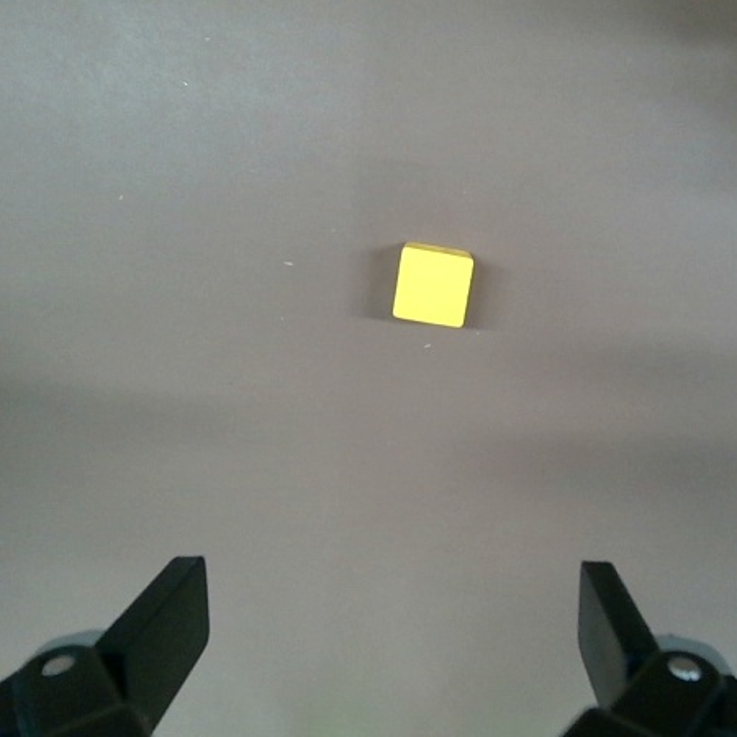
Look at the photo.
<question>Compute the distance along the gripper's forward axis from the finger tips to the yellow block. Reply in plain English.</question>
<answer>The approach depth from the fingertips to the yellow block is about 11.0in.</answer>
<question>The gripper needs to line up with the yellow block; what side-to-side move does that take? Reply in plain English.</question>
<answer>The side offset from the fingertips to the yellow block works out to 0.4in right.</answer>
